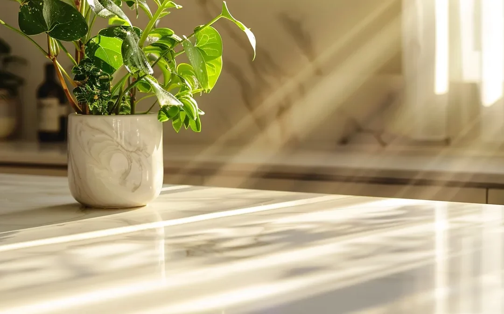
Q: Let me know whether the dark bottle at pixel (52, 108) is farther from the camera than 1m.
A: Yes.
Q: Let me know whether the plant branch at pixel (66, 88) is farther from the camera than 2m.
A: No.
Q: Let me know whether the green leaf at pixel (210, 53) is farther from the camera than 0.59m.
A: Yes.
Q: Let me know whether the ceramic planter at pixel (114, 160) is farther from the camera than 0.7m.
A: Yes.
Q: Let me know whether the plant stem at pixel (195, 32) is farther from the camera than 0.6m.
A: Yes.
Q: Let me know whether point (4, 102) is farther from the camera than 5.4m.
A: No.
